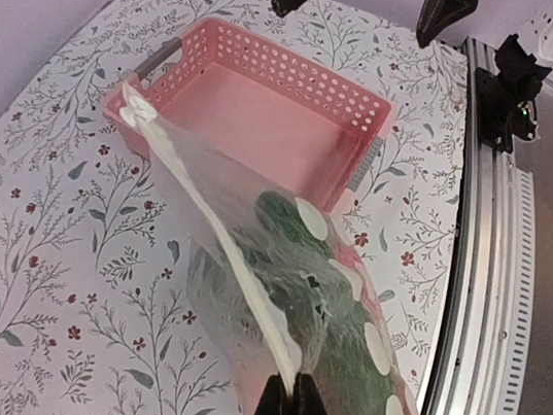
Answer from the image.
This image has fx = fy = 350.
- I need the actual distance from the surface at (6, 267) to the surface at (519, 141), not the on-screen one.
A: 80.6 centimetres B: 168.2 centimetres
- A
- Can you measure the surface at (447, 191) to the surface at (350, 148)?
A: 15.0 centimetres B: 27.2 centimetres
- A
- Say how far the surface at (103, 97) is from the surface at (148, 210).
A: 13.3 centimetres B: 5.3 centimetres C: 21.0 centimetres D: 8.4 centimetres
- C
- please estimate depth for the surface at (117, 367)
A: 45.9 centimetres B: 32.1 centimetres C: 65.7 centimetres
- B
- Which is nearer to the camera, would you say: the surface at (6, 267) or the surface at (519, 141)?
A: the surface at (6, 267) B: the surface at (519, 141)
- A
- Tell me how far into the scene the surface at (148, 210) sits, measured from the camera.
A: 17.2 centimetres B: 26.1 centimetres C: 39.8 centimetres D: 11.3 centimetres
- C
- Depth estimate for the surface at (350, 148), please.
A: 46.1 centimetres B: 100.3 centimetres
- A
